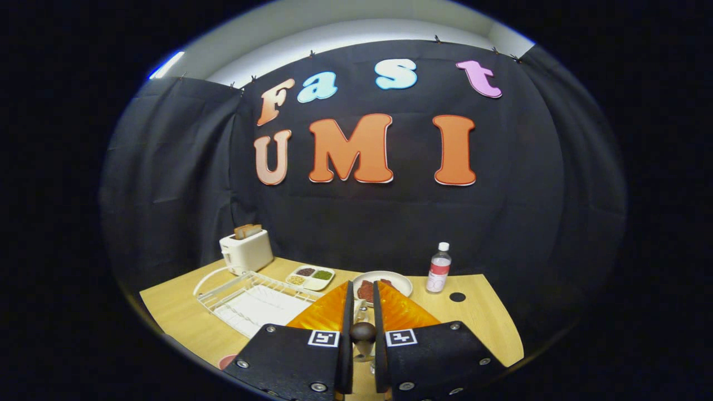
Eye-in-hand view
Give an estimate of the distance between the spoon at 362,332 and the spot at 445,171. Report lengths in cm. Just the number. 59.7
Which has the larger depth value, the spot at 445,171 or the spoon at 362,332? spot at 445,171
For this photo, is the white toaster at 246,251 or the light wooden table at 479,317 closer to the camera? light wooden table
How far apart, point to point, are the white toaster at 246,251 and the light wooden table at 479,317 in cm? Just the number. 75.9
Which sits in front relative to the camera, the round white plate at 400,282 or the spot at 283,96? round white plate at 400,282
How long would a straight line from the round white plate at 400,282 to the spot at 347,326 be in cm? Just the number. 51.3
